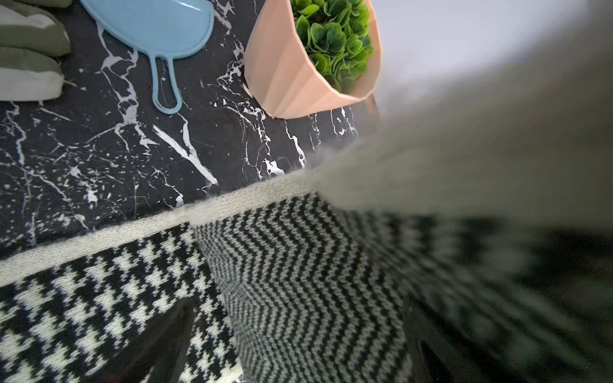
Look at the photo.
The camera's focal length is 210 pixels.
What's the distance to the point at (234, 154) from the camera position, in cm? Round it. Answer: 26 centimeters
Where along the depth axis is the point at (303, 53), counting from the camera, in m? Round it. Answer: 0.17 meters
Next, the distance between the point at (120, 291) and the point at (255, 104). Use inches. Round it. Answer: 9 inches
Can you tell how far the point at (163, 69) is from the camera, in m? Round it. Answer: 0.22 meters
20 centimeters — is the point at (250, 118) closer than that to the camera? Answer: no
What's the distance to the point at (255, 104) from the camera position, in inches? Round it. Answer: 11 inches
